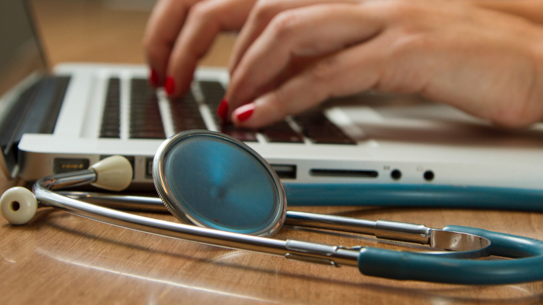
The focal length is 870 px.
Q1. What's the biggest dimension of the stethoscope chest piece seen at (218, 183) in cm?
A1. Maybe 4.3 cm.

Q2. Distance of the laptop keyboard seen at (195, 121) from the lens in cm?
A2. Around 37.8 cm.

